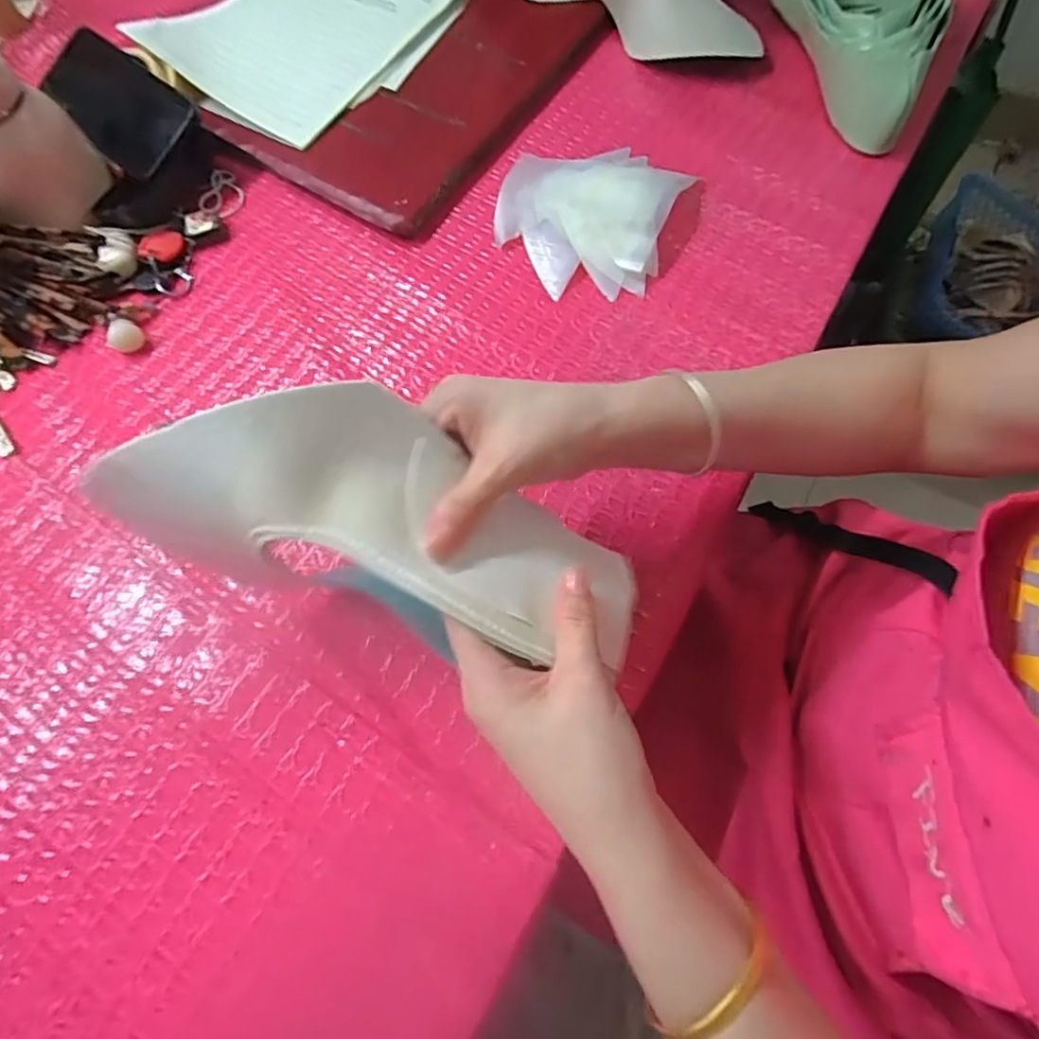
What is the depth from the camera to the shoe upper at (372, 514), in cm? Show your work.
Edges: (95, 461), (624, 661)
Real size parallel to the image plane ≈ 24.8 cm
Size in pixels = √((624 - 95)² + (661 - 461)²) = 566 px
Focal length ≈ 590 px
Distance from the camera = focal length · real size / size in pixels = 590 · 24.8 / 566 = 25.9 cm
